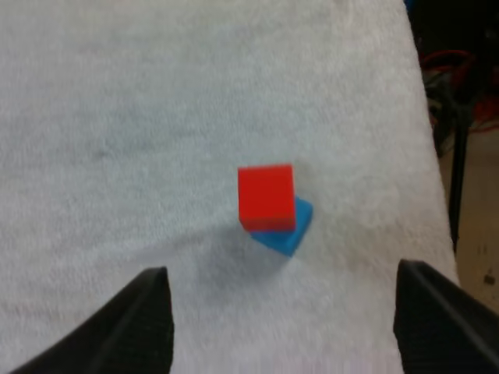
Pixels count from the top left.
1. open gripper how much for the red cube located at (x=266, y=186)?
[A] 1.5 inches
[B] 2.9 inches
A
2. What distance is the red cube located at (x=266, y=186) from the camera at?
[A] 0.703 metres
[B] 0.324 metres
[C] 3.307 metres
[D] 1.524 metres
B
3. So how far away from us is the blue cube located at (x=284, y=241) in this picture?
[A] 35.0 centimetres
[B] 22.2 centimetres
A
